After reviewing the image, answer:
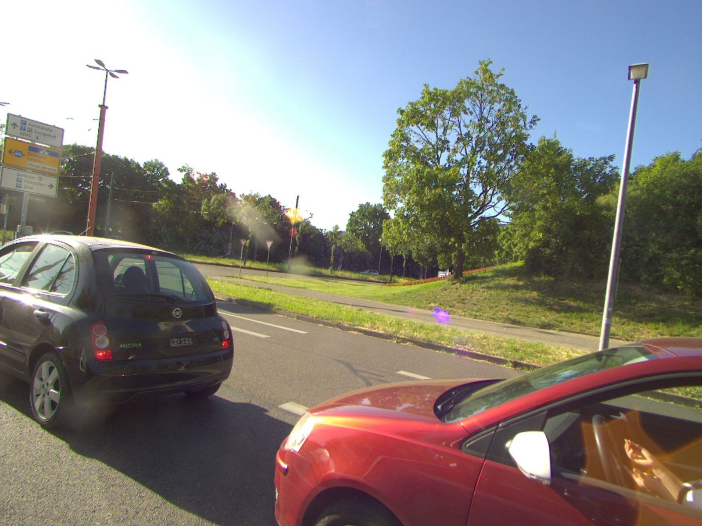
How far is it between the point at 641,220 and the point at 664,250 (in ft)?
6.59

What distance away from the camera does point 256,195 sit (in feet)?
154

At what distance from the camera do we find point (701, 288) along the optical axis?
16.5 m

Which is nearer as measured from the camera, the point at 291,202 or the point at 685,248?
the point at 685,248

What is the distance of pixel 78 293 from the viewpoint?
11.5ft

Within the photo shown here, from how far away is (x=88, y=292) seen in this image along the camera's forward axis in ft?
11.4

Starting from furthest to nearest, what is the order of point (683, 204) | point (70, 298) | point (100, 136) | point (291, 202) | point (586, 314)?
point (291, 202) → point (100, 136) → point (683, 204) → point (586, 314) → point (70, 298)

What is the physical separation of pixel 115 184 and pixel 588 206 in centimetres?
6215

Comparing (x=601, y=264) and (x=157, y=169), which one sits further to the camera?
(x=157, y=169)

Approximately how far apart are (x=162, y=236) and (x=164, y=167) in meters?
12.2

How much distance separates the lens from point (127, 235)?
224ft

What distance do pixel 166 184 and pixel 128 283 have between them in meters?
81.3

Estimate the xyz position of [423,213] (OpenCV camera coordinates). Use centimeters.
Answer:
(373, -245, 2238)

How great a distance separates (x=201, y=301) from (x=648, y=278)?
63.7 feet

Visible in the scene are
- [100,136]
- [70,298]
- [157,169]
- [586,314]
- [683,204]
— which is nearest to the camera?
[70,298]

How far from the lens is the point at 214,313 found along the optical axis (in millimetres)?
4343

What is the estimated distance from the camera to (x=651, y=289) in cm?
1779

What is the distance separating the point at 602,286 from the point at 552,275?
2.71 m

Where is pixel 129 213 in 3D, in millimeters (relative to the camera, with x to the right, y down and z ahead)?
(-34241, -7352, 66886)

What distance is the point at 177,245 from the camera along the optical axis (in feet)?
232

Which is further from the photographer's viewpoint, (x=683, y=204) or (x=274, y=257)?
(x=274, y=257)

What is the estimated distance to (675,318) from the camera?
1537cm

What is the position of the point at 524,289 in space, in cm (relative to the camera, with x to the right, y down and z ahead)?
(816, 121, 2035)
